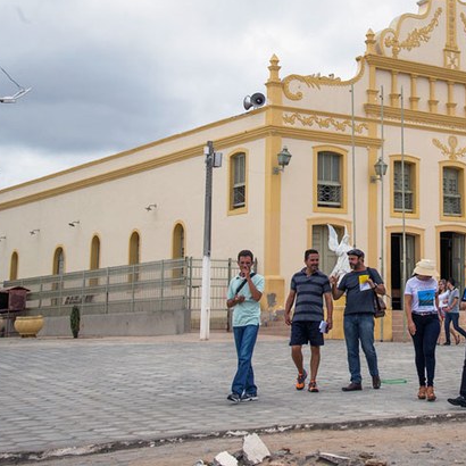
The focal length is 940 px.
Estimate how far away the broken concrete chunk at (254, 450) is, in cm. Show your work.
Endpoints: (244, 436), (262, 461)
True span ≈ 23.0 cm
Apparent span = √((262 − 244)² + (461 − 436)²) = 31 px
Distance from the camera = focal length × true span ÷ apparent span = 940 × 23.0 ÷ 31 = 697.4 cm
